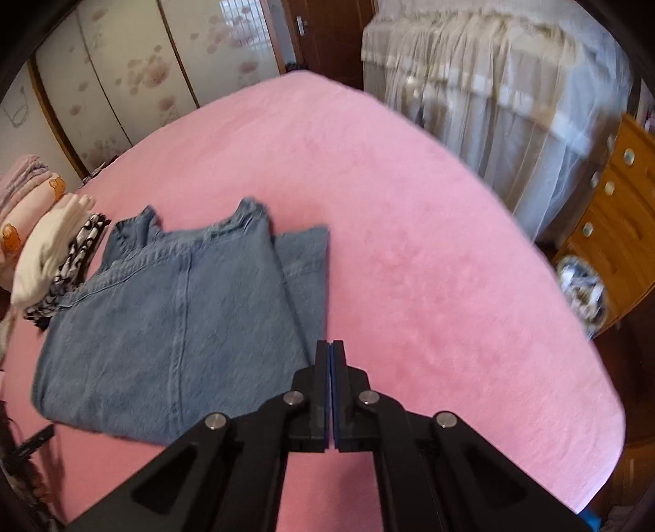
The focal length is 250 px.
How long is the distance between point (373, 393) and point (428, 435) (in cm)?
2.4

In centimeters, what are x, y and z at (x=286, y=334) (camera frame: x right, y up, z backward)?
(-3.3, -4.2, -19.3)

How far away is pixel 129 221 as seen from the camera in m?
0.354

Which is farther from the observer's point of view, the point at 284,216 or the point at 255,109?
the point at 255,109

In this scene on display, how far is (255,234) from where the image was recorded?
271mm

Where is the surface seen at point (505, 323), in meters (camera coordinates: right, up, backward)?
(0.148, -0.035, -0.170)

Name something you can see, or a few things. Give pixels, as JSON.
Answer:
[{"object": "wooden drawers", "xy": [614, 229]}]

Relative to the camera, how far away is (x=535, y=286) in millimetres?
182

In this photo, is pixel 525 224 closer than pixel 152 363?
No

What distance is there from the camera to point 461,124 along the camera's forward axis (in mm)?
697

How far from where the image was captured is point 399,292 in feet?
0.678

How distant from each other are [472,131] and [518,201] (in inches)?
11.75

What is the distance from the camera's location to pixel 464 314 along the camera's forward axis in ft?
0.600

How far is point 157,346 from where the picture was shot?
222 mm

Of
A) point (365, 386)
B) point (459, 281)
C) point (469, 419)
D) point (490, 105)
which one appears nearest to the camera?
point (365, 386)

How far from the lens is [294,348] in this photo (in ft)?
0.607

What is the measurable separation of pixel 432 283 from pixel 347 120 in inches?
14.87

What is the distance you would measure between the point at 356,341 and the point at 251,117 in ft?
2.193
